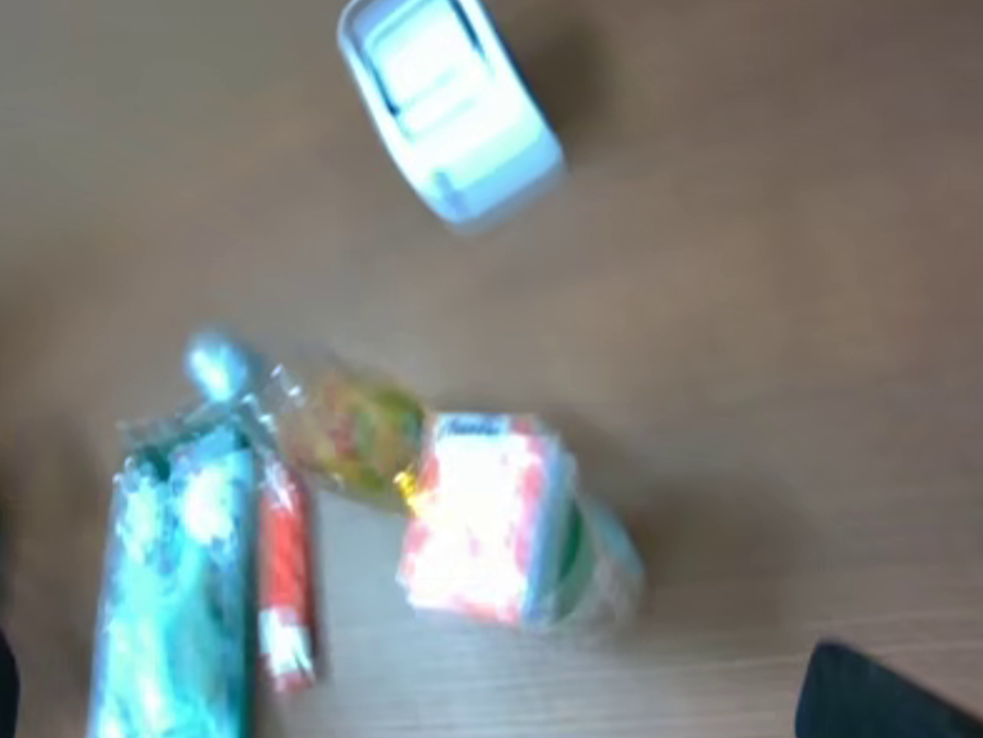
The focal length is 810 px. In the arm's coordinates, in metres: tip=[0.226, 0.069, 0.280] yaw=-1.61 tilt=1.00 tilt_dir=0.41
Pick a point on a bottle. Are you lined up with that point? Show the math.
Bottle: at (341, 421)
Spot straight below the gripper: (834, 734)
Gap right in the image: about -0.183 m
Gap up in the image: about 0.143 m
Image right, in the arm's axes = (cos(yaw), sin(yaw)) = (cos(-1.61), sin(-1.61)) = (-0.039, -0.999)
Image up, in the arm's axes = (-sin(yaw), cos(yaw)) = (0.999, -0.039)
Move = gap right * image right + gap up * image up = -0.183 * (-0.039, -0.999) + 0.143 * (0.999, -0.039) = (0.150, 0.177) m
Target = tip + move = (0.226, 0.069) + (0.150, 0.177) = (0.376, 0.246) m
Length of the move = sqrt(0.150^2 + 0.177^2) = 0.232 m
Lined up (within 0.02 m)? 0.232 >= 0.02, so no
